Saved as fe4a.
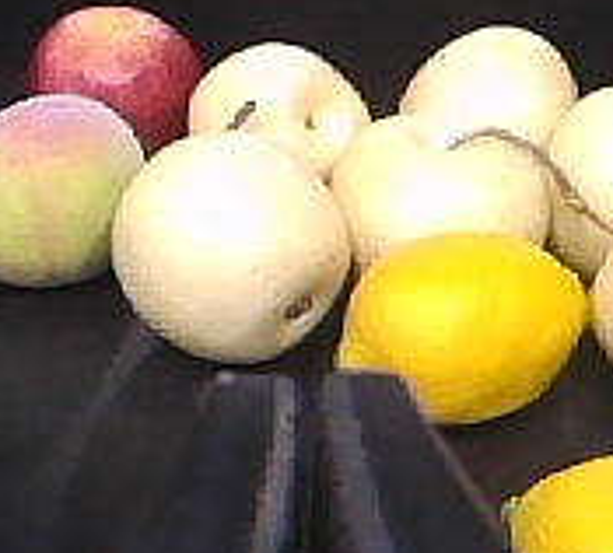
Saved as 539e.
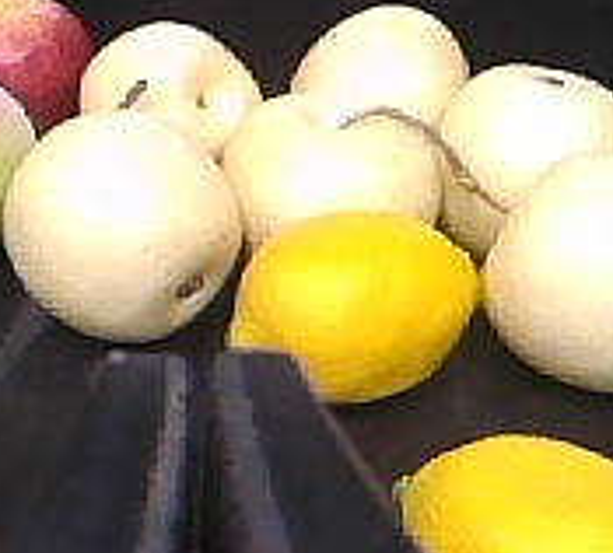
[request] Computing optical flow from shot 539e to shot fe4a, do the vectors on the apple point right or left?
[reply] right
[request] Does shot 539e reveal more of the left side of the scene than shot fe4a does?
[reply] no
